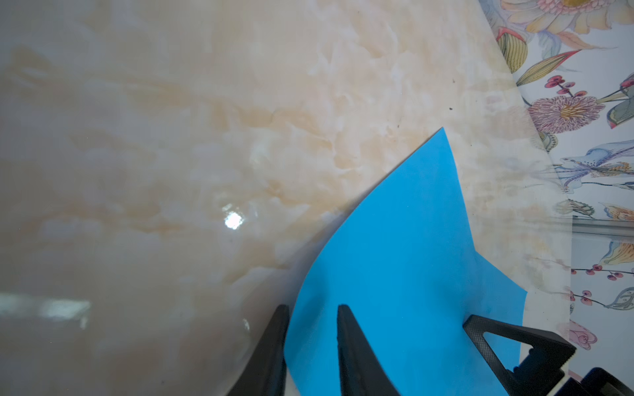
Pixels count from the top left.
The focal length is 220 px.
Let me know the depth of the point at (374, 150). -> That's 0.133 m.
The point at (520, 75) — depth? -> It's 0.298 m away.
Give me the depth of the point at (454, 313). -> Approximately 0.187 m.
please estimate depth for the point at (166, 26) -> I'd estimate 0.074 m.
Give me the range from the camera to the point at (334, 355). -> The point at (334, 355) sits about 0.111 m away.
